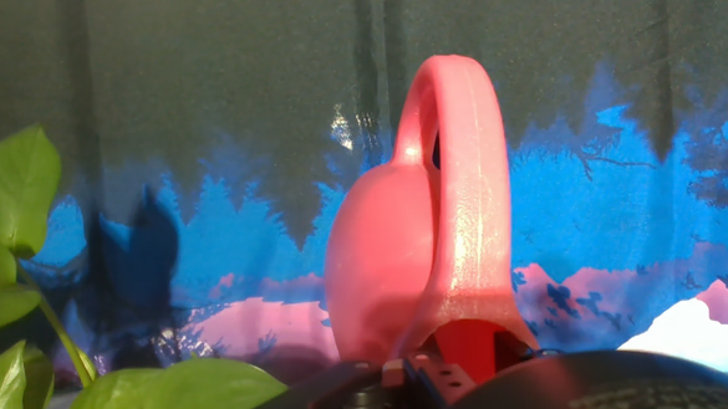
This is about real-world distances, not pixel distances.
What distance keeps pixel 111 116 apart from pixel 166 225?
0.091 meters

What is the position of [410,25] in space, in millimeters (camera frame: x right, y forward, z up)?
(34, 421, 133)

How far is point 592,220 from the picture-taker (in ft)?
1.382

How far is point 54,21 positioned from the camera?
0.425 metres

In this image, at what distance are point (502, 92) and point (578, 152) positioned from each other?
73 mm

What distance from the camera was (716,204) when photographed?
0.420 metres

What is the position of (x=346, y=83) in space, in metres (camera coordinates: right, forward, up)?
(-0.013, 0.422, 0.090)

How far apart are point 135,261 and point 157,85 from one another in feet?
0.438

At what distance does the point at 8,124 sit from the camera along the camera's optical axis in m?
0.427

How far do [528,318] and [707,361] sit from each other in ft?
0.455

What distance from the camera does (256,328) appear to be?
1.389ft

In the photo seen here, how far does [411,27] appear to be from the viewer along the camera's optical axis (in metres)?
0.421

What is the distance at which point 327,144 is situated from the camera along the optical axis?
42.3cm

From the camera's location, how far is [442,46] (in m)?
0.421

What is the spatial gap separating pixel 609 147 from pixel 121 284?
0.380 m

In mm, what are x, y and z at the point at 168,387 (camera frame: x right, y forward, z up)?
(-76, 221, -72)

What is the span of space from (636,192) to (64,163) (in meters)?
0.429

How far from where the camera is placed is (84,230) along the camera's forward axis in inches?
16.80
